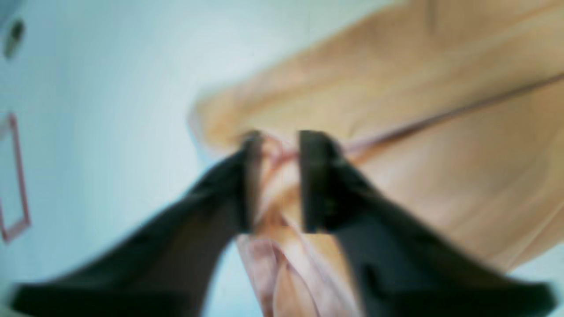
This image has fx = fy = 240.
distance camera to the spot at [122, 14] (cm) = 31
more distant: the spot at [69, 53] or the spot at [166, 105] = spot at [69, 53]
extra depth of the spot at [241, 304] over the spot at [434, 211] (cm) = 5
